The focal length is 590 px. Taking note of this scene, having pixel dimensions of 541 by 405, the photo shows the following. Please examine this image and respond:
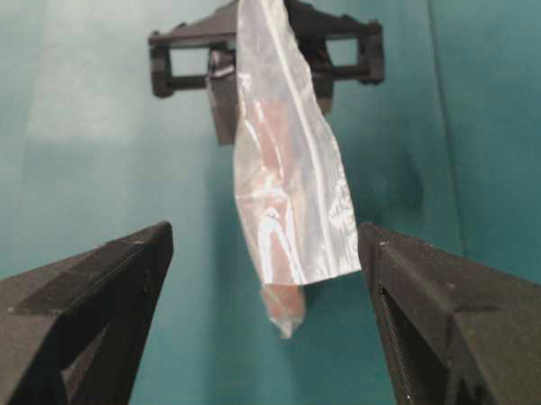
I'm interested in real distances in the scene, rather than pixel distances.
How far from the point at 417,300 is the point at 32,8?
1.254 ft

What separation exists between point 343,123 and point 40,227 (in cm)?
19.5

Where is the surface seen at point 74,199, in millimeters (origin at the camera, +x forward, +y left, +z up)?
(346, 116, 2)

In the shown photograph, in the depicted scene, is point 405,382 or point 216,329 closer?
point 405,382

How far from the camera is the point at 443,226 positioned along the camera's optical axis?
1.141 feet

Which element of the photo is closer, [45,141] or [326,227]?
[326,227]

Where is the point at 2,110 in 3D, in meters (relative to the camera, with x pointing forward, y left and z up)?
(0.371, 0.169, 0.058)

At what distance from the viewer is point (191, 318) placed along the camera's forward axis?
0.325 meters

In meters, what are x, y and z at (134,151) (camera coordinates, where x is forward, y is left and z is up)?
(0.358, 0.083, 0.031)

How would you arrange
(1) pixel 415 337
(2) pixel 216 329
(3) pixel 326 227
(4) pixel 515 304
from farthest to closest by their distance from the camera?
(2) pixel 216 329, (3) pixel 326 227, (1) pixel 415 337, (4) pixel 515 304

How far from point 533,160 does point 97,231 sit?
267 millimetres

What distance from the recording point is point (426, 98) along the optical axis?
382 millimetres

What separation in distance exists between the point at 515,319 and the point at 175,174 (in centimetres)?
28.9

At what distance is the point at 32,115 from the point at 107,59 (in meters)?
0.059

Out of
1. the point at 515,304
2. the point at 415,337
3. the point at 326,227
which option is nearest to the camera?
the point at 515,304

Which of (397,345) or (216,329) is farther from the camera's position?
(216,329)

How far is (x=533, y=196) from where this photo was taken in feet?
1.161

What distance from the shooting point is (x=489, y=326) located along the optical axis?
0.257 ft

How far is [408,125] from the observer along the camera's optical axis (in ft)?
1.229

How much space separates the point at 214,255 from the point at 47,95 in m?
0.151

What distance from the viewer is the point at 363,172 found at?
36.3 cm

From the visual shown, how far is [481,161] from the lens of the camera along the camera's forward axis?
1.194 feet

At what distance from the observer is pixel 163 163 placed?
0.355 m
